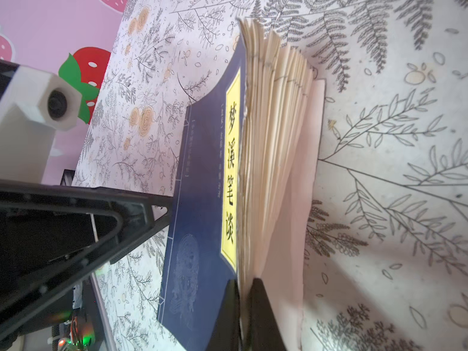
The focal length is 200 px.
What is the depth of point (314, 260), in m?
0.117
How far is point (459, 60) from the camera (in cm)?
9.1
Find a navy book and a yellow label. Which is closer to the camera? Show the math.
Navy book: pixel (200, 264), depth ≈ 14.8 cm
Yellow label: pixel (232, 94), depth ≈ 11.2 cm
Depths: 11.2 < 14.8
Answer: yellow label
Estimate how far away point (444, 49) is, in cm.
9.5
